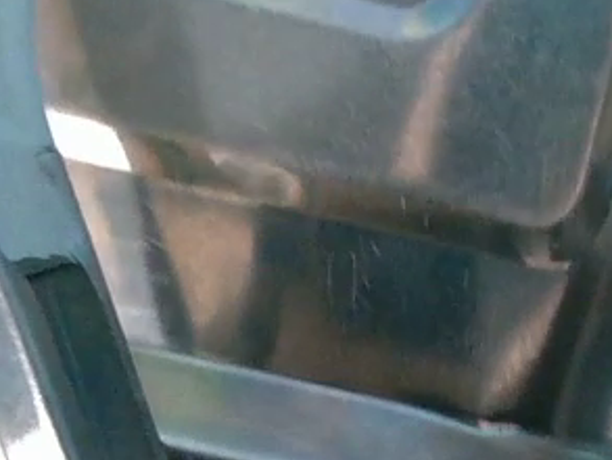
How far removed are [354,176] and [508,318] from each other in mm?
27

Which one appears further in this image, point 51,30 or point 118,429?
point 51,30

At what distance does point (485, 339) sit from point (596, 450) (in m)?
0.020

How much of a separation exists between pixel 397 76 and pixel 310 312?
1.24 inches

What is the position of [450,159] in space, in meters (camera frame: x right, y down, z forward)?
(0.018, -0.009, 0.103)

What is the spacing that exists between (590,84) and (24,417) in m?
0.076

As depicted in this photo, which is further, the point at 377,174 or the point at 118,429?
the point at 377,174

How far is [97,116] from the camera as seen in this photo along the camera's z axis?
10.7cm

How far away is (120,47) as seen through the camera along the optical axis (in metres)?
0.107

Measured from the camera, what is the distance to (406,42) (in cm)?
10.5

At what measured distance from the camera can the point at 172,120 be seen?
0.348 feet

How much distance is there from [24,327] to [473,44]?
0.063 meters

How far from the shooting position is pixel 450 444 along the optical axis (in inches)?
3.93

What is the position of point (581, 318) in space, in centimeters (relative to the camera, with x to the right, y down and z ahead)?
(3.5, 1.1, 10.1)

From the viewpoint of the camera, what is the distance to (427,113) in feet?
0.341

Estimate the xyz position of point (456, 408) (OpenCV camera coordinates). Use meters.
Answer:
(0.019, 0.023, 0.101)

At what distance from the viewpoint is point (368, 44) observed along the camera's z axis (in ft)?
0.344

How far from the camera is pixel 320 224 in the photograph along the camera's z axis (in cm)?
10.4

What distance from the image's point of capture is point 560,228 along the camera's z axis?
0.334ft

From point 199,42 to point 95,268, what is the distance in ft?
0.115
